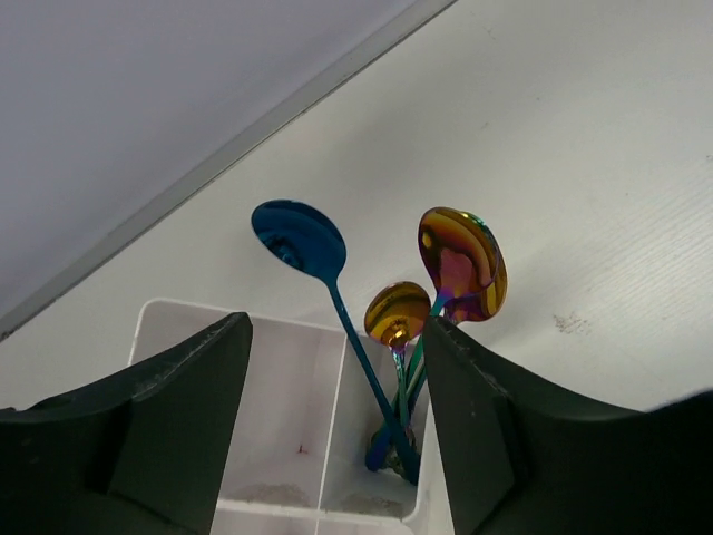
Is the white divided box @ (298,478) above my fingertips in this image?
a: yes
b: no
b
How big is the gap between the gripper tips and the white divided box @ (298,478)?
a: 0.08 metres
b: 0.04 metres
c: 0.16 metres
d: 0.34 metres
c
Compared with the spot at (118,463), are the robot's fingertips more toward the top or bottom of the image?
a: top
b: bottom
a
